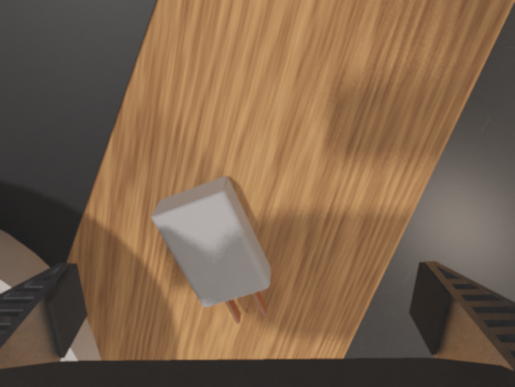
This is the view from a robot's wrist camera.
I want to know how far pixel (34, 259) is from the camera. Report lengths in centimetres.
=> 14.4 cm
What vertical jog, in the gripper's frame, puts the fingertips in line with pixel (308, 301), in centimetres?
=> down by 5.2 cm
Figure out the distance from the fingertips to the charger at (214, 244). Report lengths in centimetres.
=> 4.7 cm
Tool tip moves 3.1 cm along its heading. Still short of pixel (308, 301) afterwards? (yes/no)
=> yes
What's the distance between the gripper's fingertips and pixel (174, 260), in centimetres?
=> 7.6 cm
